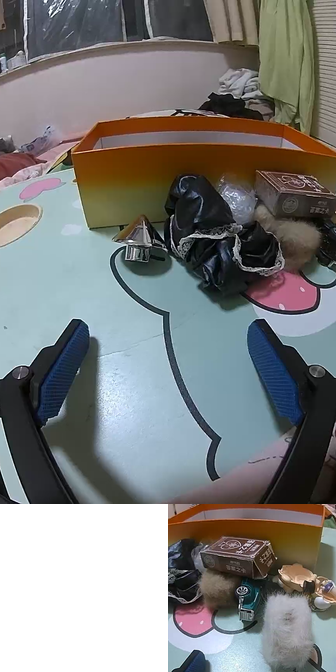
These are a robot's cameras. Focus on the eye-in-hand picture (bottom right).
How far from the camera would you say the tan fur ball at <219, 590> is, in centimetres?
13.1 centimetres.

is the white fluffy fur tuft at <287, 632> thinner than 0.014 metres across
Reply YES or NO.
NO.

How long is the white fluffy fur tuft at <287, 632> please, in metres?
0.048 metres.

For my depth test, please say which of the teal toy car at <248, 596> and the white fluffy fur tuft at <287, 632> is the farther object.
The teal toy car.

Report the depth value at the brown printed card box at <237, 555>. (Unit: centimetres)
12.4 centimetres.

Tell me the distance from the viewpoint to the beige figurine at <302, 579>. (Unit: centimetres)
14.1 centimetres.

